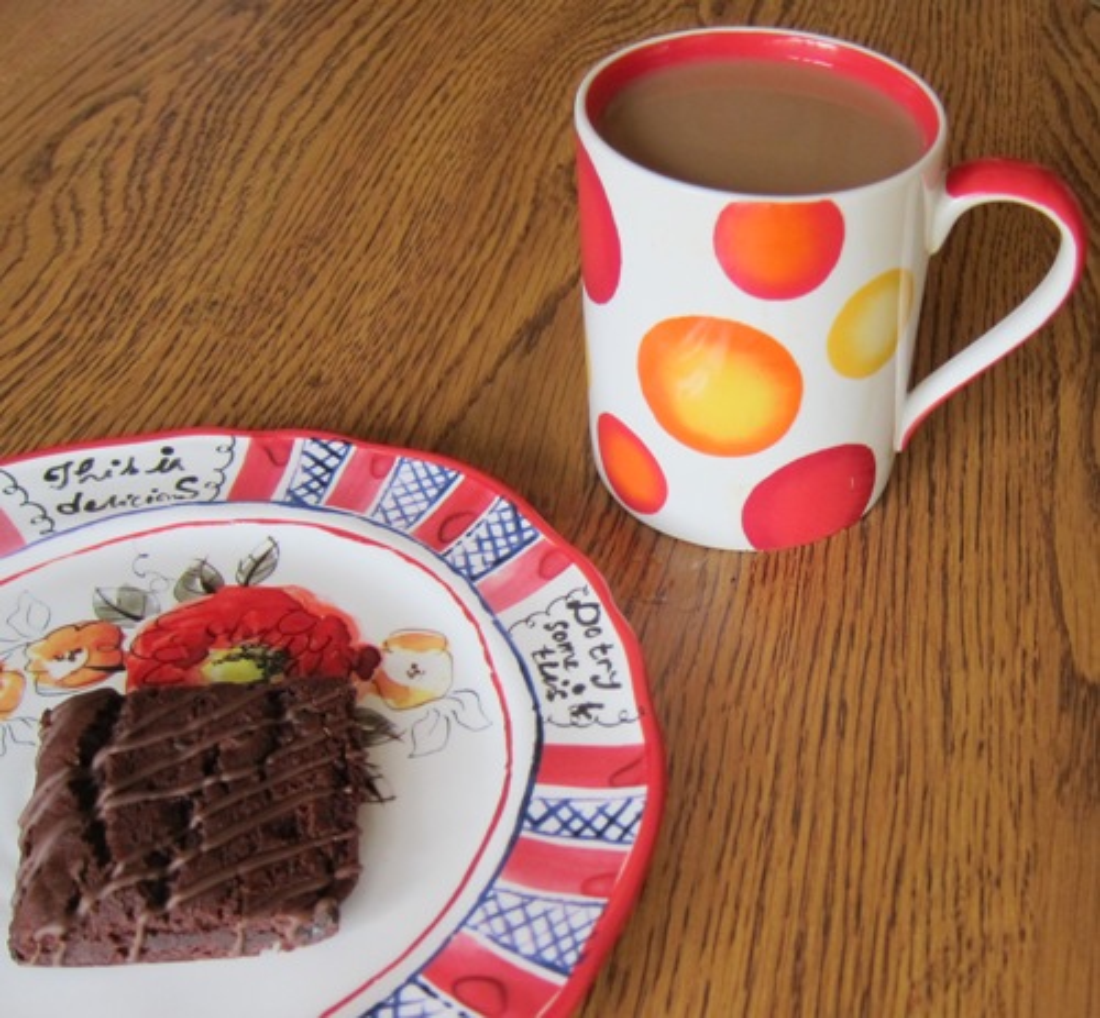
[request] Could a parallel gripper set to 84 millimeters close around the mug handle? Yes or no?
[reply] yes
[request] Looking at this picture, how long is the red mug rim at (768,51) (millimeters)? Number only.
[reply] 83
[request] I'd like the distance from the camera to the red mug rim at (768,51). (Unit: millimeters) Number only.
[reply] 514
